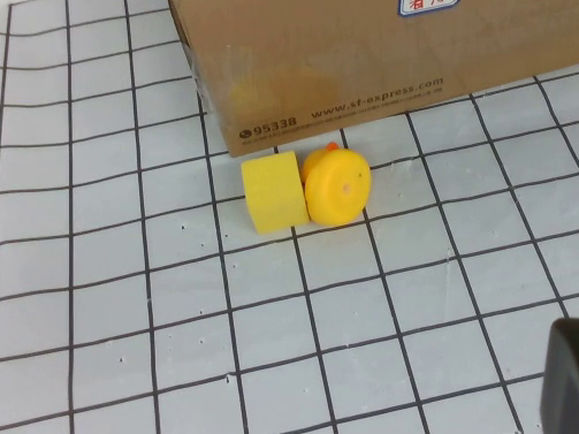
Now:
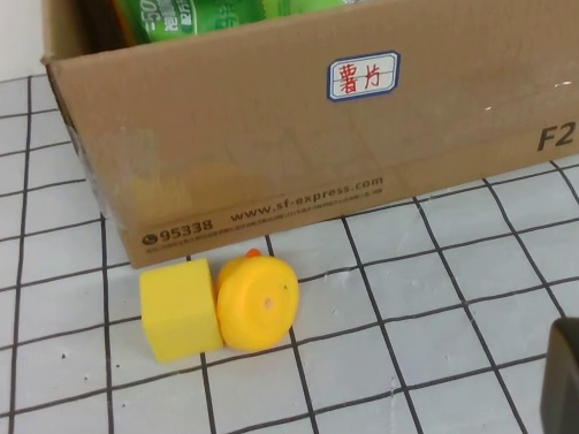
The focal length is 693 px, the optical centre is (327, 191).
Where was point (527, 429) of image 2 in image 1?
[558, 290]
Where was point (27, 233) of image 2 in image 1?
[140, 125]
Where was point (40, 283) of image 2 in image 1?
[157, 168]
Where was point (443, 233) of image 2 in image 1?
[495, 126]
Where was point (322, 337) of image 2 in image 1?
[390, 215]
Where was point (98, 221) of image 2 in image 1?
[197, 116]
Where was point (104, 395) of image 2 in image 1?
[217, 258]
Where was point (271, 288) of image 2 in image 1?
[348, 176]
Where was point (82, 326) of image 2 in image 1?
[195, 204]
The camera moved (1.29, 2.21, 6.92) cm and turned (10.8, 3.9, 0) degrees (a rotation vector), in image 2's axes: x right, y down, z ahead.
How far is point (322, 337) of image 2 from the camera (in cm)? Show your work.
Match in image 1: (390, 215)
Lens distortion: small
With the camera's turn undone = (390, 215) rotated by (-10.8, -3.9, 0) degrees = (343, 348)
Disparity in x = 343 - 322 = 21 px
Pixels from centre = 343 - 327 = 16 px
Depth = (focal length * move right - pixels from centre * move ahead) / disparity = (693 * 1.29 - 16 * 6.92) / 21 = (893.97 - 110.72) / 21 = 783.25 / 21 = 37.3 cm
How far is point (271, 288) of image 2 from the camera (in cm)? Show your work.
Match in image 1: (348, 176)
Lens distortion: small
With the camera's turn undone = (348, 176) rotated by (-10.8, -3.9, 0) degrees = (301, 308)
Disparity in x = 301 - 271 = 30 px
Pixels from centre = 301 - 327 = -26 px
Depth = (focal length * move right - pixels from centre * move ahead) / disparity = (693 * 1.29 - (-26) * 6.92) / 30 = (893.97 - (-179.92)) / 30 = 1073.89 / 30 = 35.8 cm
